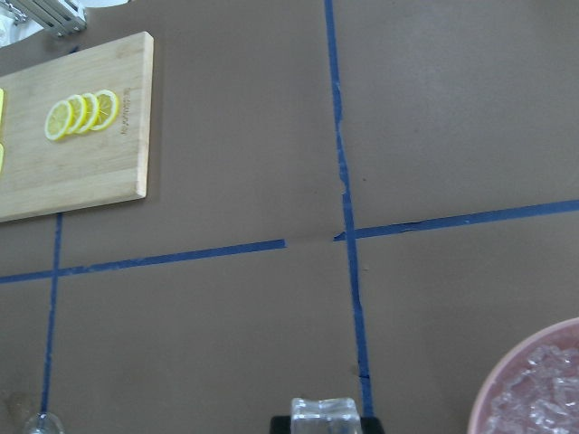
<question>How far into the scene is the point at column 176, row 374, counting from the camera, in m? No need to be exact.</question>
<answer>0.46 meters</answer>
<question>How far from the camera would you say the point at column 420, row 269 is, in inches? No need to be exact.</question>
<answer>16 inches</answer>
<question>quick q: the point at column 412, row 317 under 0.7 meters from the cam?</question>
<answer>Yes</answer>
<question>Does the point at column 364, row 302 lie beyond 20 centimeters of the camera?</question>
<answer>Yes</answer>
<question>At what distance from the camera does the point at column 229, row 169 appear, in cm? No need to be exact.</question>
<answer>51 centimeters</answer>
